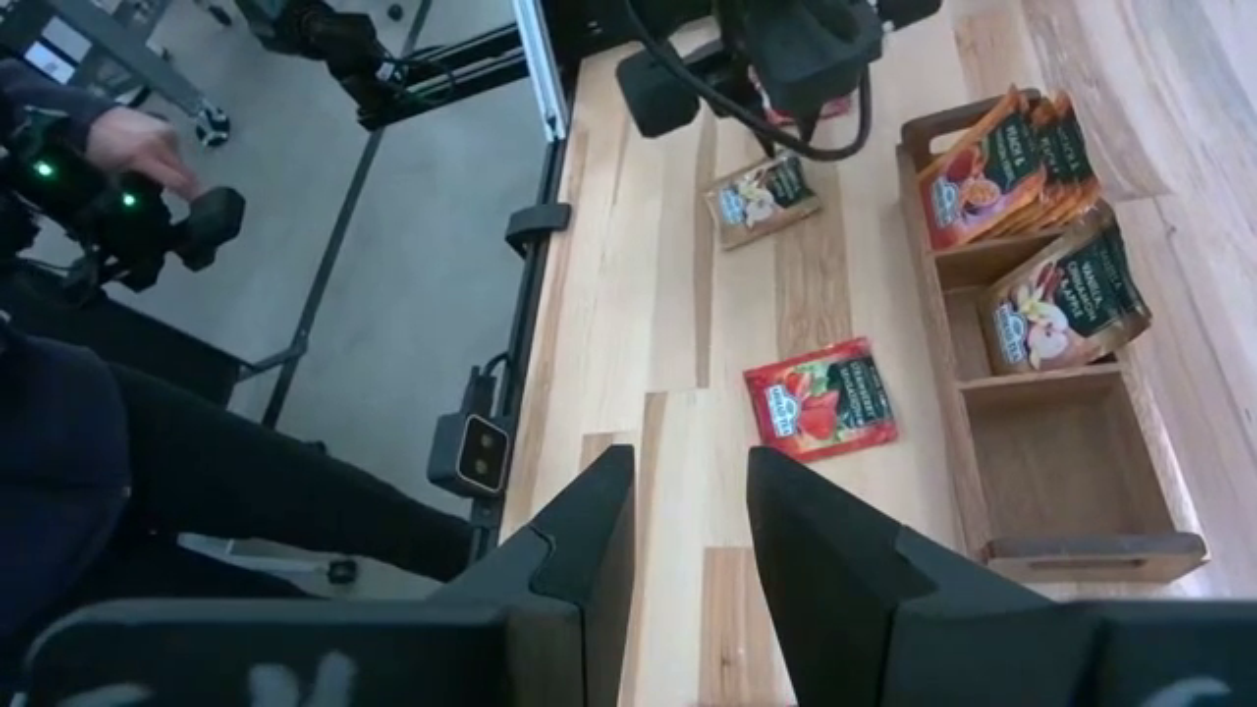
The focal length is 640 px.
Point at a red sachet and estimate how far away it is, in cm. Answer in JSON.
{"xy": [818, 393], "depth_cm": 37.0}
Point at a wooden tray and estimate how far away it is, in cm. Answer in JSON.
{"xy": [1075, 507], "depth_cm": 29.3}
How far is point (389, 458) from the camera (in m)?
1.696
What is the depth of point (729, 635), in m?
0.335
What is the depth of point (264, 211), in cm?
262.5
